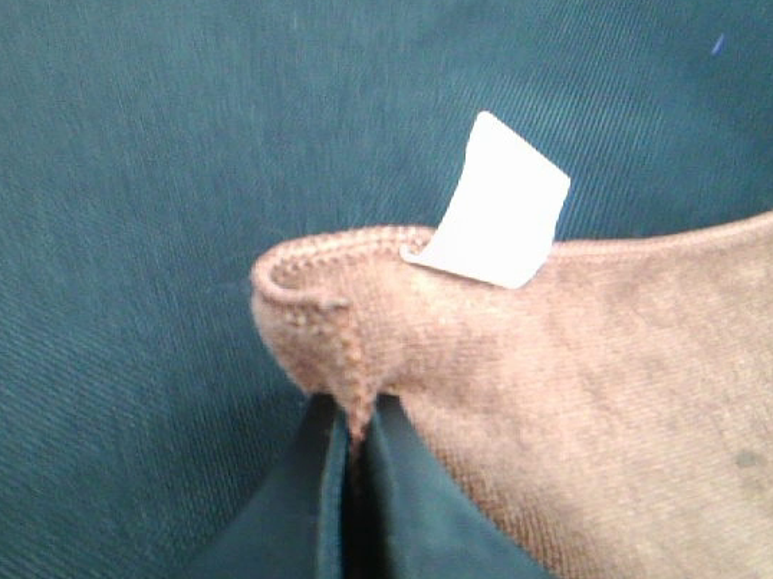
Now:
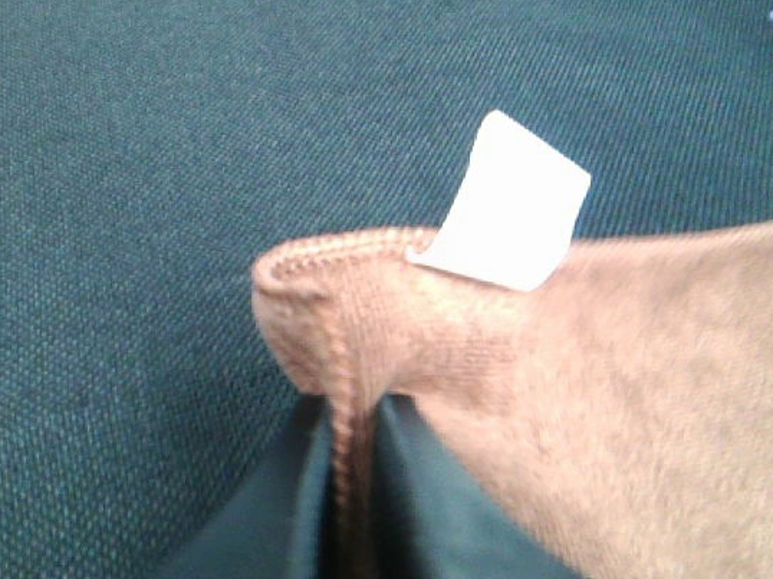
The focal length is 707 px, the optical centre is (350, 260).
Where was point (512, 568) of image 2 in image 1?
on the gripper
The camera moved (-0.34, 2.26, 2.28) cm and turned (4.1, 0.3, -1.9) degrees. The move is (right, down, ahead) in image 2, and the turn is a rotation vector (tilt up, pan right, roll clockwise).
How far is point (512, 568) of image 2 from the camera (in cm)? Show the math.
Match in image 1: it moves with the camera, so can't triangulate
Depth by eye ≈ 7.0 cm
